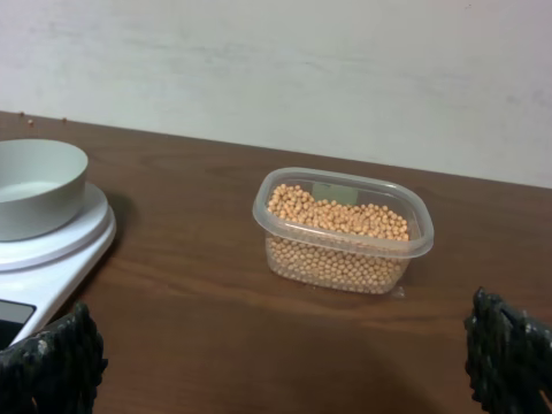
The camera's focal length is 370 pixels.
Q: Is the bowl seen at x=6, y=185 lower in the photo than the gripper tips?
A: No.
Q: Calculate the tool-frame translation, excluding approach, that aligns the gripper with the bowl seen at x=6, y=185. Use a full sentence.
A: Aligning the claw with the bowl seen at x=6, y=185 in the tool frame takes 10.4 inches left and 2.4 inches down.
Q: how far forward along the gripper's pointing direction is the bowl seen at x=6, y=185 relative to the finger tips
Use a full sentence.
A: In the gripper's forward direction, the gap from the tips to the bowl seen at x=6, y=185 measures 10.3 inches.
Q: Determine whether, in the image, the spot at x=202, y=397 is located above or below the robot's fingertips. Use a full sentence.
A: The spot at x=202, y=397 appears below the robot's fingertips in the image.
